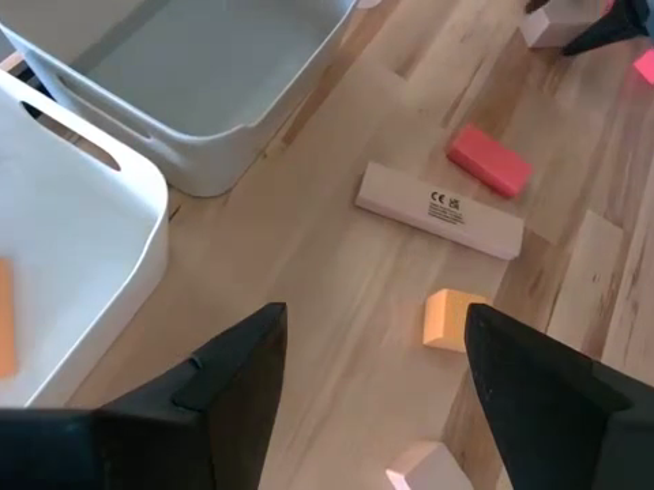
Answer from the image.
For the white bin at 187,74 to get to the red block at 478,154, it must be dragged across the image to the right.
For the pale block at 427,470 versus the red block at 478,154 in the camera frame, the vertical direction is down.
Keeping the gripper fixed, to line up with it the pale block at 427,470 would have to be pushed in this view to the left.
